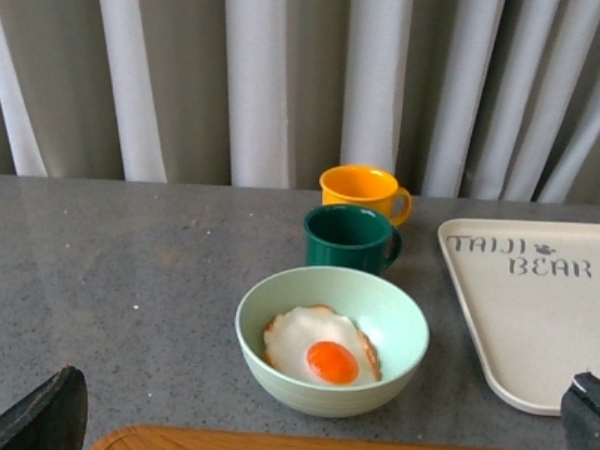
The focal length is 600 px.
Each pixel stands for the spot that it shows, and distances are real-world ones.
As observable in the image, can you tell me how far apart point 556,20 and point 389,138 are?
0.193 meters

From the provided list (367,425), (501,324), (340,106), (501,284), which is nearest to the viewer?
(367,425)

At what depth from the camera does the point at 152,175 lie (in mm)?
707

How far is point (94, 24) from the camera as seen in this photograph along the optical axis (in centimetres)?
64.4

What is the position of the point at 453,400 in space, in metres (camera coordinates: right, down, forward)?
(0.107, 0.123, 0.413)

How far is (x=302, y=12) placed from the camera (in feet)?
1.991

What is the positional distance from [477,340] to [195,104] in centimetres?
41.7

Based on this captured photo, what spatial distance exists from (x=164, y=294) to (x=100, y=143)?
299 millimetres

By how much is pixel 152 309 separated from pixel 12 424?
0.423 m

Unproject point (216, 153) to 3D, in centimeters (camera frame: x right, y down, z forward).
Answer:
(-10.2, -8.6, 72.4)

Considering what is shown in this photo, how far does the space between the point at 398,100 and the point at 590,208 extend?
10.22 inches

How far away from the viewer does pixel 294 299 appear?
0.450 metres

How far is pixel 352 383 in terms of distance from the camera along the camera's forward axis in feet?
1.294

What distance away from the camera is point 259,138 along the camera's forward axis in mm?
673

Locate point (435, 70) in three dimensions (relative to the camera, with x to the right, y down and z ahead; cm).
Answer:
(14.4, -16.4, 65.3)

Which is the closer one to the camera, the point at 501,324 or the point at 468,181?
the point at 501,324

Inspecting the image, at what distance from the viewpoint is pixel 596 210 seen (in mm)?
690

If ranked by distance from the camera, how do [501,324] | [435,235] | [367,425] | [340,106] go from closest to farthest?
1. [367,425]
2. [501,324]
3. [435,235]
4. [340,106]

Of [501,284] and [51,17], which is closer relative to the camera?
[501,284]

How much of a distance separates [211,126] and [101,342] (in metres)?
0.334

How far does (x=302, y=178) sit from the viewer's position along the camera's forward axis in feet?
2.351

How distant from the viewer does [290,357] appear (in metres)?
0.402

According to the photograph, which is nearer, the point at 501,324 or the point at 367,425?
the point at 367,425
